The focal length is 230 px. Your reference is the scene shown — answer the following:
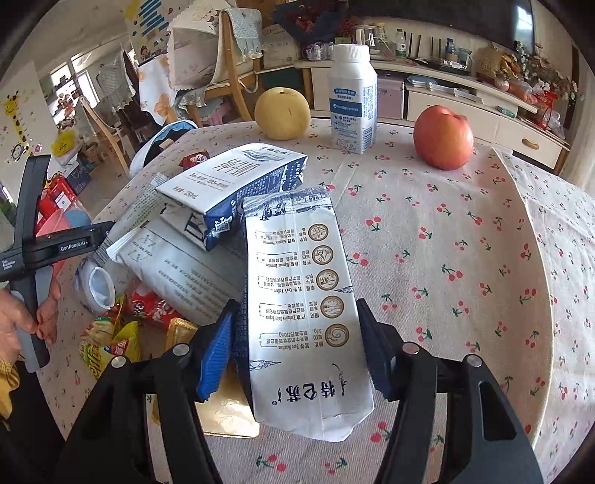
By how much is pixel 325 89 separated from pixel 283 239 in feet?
4.414

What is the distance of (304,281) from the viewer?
11.0 centimetres

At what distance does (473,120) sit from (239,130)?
1.245m

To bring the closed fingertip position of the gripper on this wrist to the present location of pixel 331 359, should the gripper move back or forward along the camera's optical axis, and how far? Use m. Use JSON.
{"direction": "back", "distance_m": 0.040}

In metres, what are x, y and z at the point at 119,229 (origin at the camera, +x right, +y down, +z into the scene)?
(-0.180, -0.017, 0.177)

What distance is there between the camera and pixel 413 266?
0.512 ft

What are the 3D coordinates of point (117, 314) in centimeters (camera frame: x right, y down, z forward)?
(-16.6, 6.2, 15.3)

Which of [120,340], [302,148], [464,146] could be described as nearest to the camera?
[120,340]

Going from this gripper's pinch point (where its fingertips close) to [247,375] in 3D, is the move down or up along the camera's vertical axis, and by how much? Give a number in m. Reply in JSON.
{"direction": "down", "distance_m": 0.019}

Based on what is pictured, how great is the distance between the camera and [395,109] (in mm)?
1007

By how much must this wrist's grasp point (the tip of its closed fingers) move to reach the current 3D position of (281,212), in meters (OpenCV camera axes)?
(-0.011, -0.056, 0.002)

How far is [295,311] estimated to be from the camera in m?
0.102

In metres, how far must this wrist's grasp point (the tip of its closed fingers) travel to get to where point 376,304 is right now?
0.052

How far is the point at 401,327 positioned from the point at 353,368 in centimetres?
6.2

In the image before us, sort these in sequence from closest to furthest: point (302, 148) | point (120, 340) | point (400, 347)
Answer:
1. point (400, 347)
2. point (120, 340)
3. point (302, 148)

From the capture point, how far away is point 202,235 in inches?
5.58

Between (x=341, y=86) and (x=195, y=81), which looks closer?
(x=341, y=86)

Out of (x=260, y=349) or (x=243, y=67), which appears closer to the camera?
(x=260, y=349)

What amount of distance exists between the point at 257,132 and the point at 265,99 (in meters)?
0.083

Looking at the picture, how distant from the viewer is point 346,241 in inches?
7.09

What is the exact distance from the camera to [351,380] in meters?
0.083

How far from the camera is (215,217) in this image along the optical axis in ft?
0.453

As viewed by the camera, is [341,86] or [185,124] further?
[185,124]

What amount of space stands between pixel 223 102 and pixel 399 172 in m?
1.872

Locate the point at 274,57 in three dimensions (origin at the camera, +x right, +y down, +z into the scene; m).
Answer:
(-0.163, -1.238, 1.118)

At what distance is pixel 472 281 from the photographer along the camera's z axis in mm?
137
